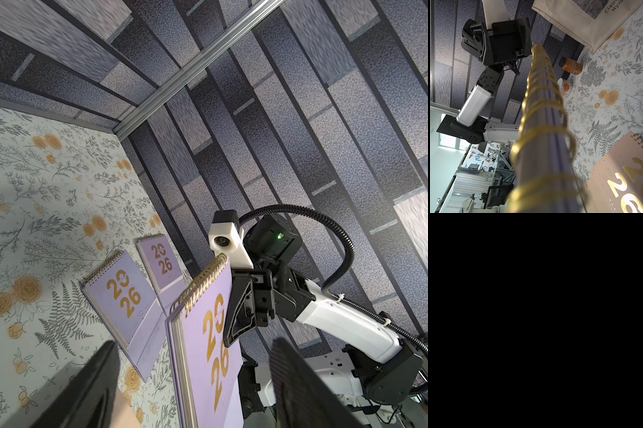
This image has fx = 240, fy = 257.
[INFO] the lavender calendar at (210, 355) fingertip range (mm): 116
